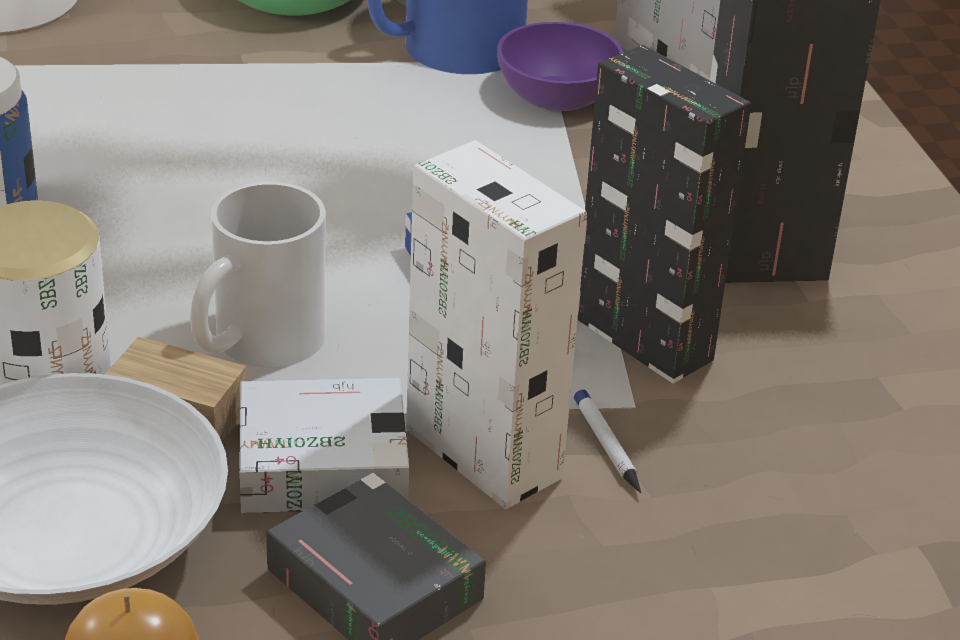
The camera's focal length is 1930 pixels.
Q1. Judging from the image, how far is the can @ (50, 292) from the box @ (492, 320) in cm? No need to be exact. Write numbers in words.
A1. Twenty-four centimetres.

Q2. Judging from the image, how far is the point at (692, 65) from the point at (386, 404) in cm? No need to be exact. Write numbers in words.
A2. Forty-five centimetres.

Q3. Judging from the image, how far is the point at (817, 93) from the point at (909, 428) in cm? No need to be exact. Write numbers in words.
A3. Twenty-one centimetres.

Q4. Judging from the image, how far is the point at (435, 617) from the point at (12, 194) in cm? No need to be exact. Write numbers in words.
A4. Forty-three centimetres.

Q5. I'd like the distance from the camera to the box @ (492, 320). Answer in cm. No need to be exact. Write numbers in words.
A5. Ninety-nine centimetres.

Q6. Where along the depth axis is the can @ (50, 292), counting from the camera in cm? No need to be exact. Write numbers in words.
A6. One hundred three centimetres.

